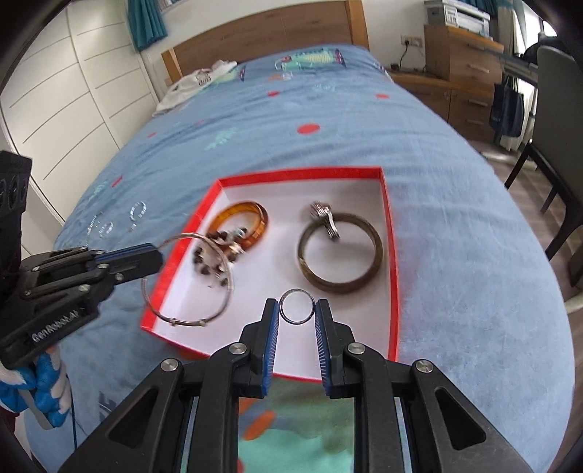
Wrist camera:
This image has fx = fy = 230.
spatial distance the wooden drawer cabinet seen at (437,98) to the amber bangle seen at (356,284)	1.54 metres.
